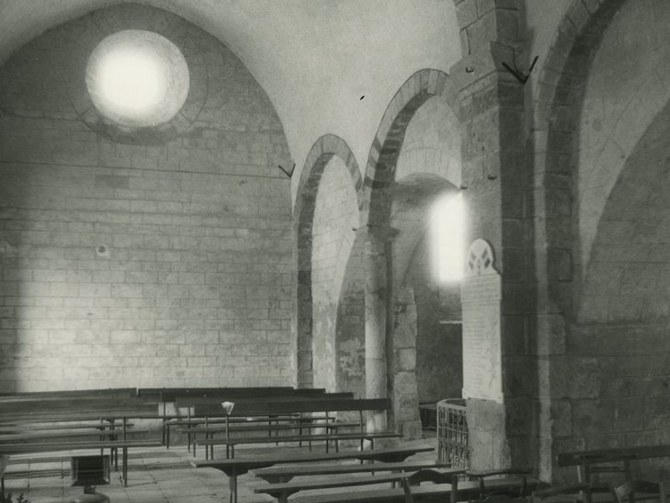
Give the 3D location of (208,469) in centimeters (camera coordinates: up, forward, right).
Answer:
(-232, 875, -135)

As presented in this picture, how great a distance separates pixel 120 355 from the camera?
11.6 meters

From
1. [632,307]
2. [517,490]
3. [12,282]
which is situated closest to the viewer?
[517,490]

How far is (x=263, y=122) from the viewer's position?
12.8m

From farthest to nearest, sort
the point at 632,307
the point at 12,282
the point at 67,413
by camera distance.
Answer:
the point at 12,282, the point at 67,413, the point at 632,307

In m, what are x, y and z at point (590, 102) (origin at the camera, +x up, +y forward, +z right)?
(1.16, 6.40, 1.98)

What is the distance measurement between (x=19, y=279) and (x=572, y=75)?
26.5 feet

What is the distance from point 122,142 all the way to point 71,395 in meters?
3.74

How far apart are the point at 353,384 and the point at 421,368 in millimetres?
2293

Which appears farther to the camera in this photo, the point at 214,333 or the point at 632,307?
the point at 214,333

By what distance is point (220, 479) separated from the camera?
810cm

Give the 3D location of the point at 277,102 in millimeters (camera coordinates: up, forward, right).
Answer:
(2275, 12603, -880)

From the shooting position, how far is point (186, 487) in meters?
7.60

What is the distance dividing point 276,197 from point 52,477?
5811 millimetres

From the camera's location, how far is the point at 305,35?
35.0 feet

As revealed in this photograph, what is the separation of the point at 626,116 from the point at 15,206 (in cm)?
850

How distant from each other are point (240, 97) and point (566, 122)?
7.11 metres

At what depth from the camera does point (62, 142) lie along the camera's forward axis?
38.4ft

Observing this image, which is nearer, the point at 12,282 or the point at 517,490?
the point at 517,490

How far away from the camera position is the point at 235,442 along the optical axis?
306 inches

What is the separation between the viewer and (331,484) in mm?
5366

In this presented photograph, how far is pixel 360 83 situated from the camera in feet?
33.2

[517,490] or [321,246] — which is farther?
[321,246]
